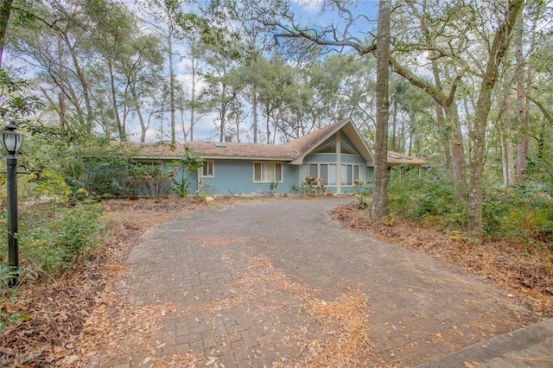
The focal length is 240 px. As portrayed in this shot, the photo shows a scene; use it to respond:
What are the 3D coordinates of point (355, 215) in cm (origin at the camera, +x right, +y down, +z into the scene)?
(244, 97, 741)

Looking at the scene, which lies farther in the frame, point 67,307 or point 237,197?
point 237,197

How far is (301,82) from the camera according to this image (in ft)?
74.0

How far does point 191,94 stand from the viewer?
68.4 feet

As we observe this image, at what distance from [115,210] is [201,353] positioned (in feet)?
28.8

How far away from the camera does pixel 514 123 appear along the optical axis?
4.63 m

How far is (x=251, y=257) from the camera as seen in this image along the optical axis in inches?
168

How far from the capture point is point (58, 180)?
3.22 meters

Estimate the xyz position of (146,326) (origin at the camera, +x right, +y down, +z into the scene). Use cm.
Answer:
(-127, 140, 235)

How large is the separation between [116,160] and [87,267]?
28.3 feet

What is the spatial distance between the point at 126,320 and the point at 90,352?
44 cm

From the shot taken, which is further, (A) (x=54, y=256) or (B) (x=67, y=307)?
(A) (x=54, y=256)

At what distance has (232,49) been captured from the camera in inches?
281

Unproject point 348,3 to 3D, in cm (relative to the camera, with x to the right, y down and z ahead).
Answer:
(230, -574, 765)

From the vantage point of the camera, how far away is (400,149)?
2908cm

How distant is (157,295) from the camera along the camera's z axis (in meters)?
2.96

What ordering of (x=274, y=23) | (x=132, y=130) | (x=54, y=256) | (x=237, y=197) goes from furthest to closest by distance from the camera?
(x=132, y=130)
(x=237, y=197)
(x=274, y=23)
(x=54, y=256)

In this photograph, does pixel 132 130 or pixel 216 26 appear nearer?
pixel 216 26

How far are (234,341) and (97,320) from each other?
146 centimetres

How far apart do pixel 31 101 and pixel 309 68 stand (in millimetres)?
8198

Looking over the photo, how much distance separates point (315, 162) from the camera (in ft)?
50.0

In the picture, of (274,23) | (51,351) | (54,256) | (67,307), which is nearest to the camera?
(51,351)

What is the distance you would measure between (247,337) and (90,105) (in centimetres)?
1762
